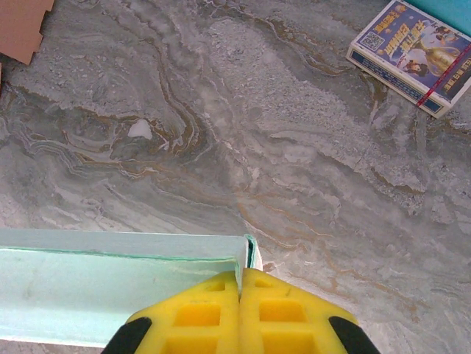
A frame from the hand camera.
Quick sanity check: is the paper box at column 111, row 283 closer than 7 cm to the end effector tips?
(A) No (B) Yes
B
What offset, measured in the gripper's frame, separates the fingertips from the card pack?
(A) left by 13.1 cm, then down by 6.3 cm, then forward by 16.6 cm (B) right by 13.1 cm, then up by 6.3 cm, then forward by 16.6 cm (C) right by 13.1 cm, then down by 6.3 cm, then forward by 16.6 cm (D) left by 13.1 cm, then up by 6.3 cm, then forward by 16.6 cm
B
